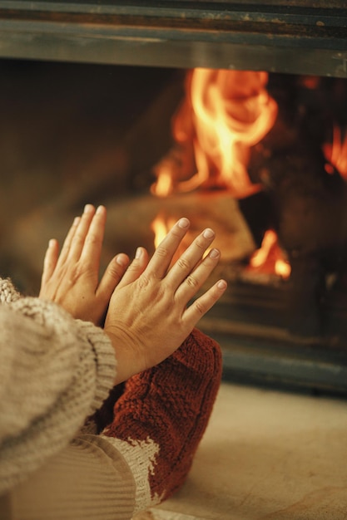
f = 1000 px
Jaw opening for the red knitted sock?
A grasp on the red knitted sock requires a jaw opening of about 4.2 inches.
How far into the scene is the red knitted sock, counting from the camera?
The range from the camera to the red knitted sock is 46.4 inches.
